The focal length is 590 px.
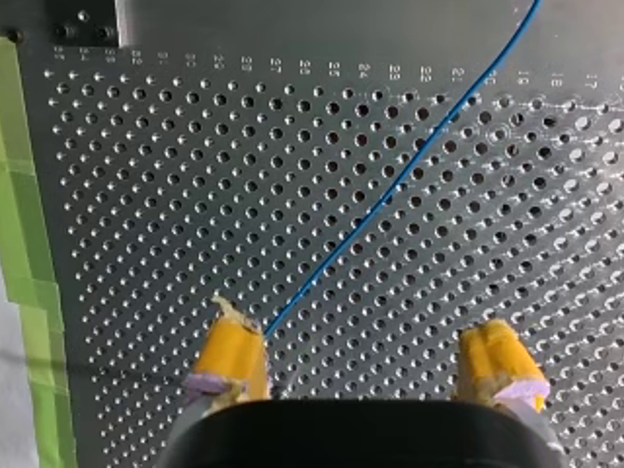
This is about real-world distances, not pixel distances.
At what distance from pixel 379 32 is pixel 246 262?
7.61 inches

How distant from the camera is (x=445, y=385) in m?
0.447

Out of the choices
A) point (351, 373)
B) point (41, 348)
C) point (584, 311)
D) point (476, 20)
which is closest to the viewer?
point (476, 20)

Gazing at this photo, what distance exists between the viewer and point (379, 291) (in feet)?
1.423

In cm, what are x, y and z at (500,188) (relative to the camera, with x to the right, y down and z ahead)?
(12.5, -3.1, 38.4)

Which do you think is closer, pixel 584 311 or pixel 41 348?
pixel 584 311

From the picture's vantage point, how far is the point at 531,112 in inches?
14.30

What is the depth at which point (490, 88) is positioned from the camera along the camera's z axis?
0.365 metres

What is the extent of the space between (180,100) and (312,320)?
7.44 inches

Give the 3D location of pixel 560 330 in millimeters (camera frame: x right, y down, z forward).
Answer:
(178, 69, 408)

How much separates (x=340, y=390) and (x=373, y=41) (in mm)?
270

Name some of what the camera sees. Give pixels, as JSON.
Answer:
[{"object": "blue cable", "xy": [398, 180]}]

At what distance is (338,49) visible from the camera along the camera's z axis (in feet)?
1.252

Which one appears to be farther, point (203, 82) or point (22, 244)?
point (22, 244)

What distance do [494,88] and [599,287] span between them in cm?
15.5

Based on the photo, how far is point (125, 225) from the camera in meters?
0.472

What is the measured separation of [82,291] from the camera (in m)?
0.504

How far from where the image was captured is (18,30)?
435 millimetres
